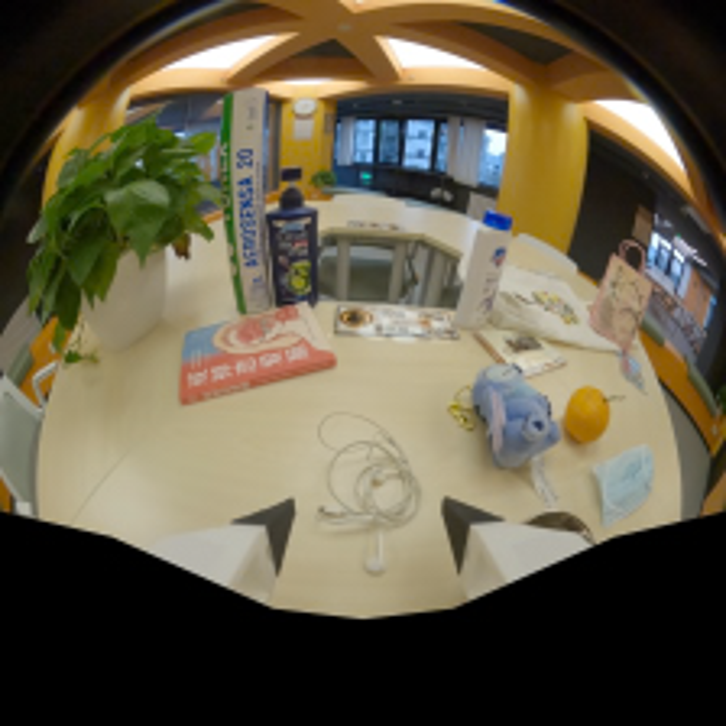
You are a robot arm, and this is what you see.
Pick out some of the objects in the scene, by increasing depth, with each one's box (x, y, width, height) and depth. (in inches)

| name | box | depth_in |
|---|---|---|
| blue plush toy | [473, 363, 88, 104] | 9.3 |
| orange fruit | [564, 386, 45, 58] | 10.5 |
| white wired earphones | [318, 412, 103, 162] | 10.9 |
| white bottle | [454, 211, 58, 120] | 14.4 |
| dark blue bottle | [266, 169, 52, 136] | 14.7 |
| red and blue book | [178, 301, 159, 104] | 15.0 |
| green and white box | [220, 88, 52, 226] | 17.2 |
| white plastic bag | [489, 266, 130, 87] | 22.5 |
| green potted plant | [311, 169, 26, 29] | 153.4 |

